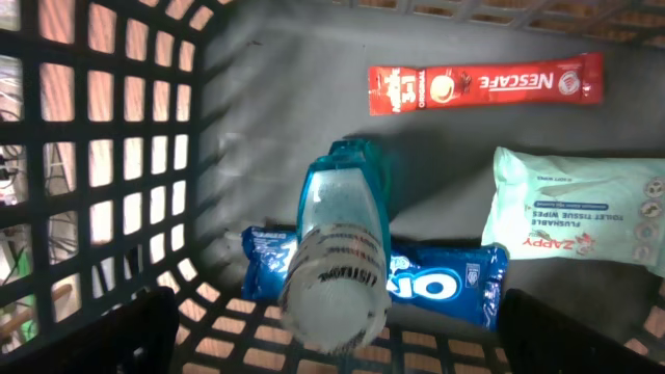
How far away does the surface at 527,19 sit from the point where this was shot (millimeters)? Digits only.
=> 209
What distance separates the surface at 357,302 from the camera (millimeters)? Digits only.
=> 92
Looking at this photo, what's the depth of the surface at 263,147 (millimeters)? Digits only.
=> 267
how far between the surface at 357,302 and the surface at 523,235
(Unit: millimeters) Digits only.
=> 197
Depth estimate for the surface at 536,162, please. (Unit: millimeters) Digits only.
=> 235
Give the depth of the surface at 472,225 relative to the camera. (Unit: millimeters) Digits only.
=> 259
